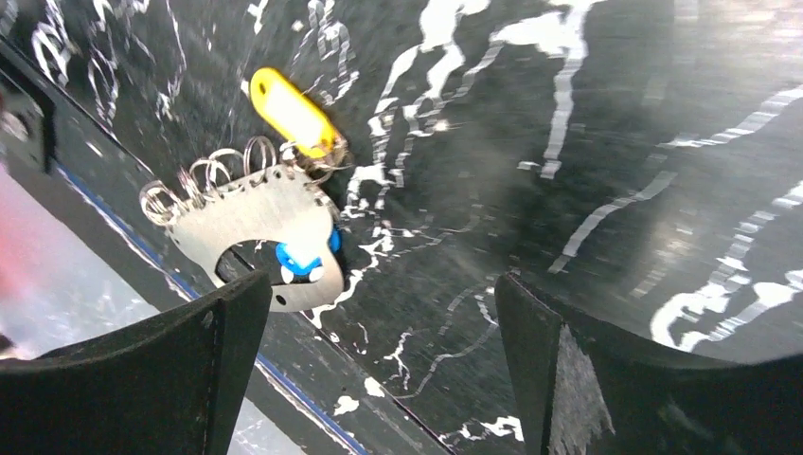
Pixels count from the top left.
- The yellow key: left or right of the hand?
- Left.
- Would a 40 millimeters advance of the TCP along its approach vector fall short of the yellow key? True or false?
- True.
